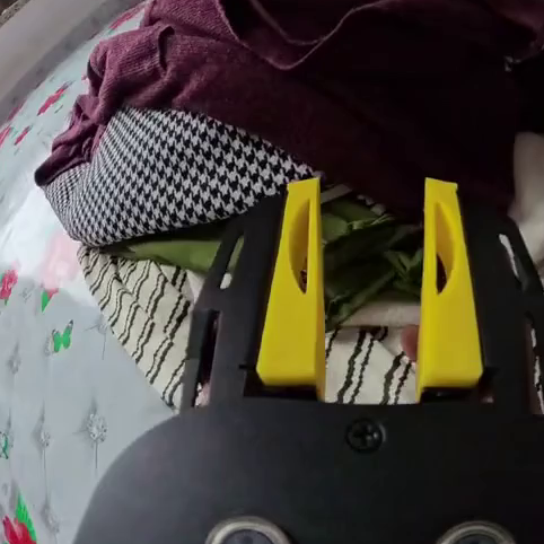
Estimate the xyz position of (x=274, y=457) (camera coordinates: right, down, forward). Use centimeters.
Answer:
(-0.1, 3.2, 5.2)

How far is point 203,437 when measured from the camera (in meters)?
0.06

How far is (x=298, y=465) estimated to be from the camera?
0.05 m

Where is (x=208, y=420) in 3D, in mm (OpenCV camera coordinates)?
(-13, 28, 59)

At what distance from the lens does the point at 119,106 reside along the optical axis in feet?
1.02

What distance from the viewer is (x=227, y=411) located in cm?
6.0

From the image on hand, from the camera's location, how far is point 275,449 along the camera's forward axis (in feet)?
0.17

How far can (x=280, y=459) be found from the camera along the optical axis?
0.05m

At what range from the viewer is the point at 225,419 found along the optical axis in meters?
0.06

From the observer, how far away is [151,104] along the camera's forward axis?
268mm

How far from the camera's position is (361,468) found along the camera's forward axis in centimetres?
4.8
